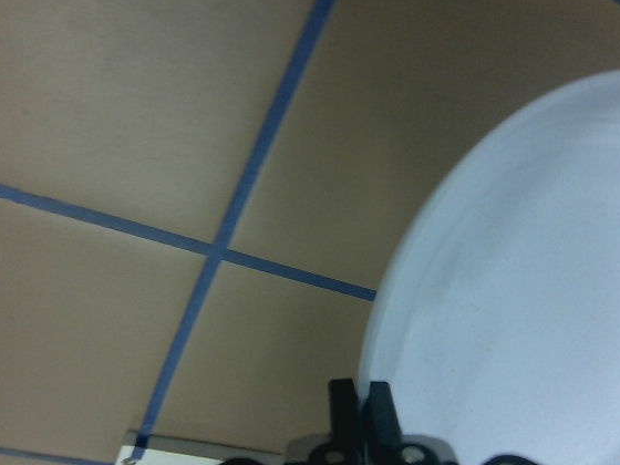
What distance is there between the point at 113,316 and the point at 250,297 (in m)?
0.098

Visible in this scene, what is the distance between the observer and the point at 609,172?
0.190 metres

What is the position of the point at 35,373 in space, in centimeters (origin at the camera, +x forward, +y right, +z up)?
(38.8, -20.5, -10.6)

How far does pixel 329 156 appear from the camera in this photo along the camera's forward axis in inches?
12.57

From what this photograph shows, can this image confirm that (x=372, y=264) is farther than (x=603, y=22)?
Yes

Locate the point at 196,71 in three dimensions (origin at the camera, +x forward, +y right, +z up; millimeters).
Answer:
(285, -63, 89)

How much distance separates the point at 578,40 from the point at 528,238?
170mm

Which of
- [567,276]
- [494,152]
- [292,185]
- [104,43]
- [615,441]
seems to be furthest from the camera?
[292,185]

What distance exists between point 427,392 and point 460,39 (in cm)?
19.9

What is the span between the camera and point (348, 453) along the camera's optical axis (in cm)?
11.5

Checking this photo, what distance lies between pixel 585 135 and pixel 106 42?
0.770 ft

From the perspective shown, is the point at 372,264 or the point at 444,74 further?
the point at 372,264

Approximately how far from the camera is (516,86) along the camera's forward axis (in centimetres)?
30.7

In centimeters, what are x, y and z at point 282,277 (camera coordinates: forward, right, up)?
(36.5, -1.9, -3.2)

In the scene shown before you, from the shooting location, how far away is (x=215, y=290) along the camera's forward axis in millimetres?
365

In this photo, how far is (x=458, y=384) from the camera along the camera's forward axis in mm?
197

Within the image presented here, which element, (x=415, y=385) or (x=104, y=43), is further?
(x=104, y=43)

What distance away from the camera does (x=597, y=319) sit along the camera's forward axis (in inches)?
8.26

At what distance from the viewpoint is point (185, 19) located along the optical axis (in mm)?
270

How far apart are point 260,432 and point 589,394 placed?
0.295 meters

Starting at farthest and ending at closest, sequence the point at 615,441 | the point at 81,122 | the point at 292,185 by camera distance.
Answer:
the point at 292,185 → the point at 81,122 → the point at 615,441

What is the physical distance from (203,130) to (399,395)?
19.2cm

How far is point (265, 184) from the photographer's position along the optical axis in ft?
1.067
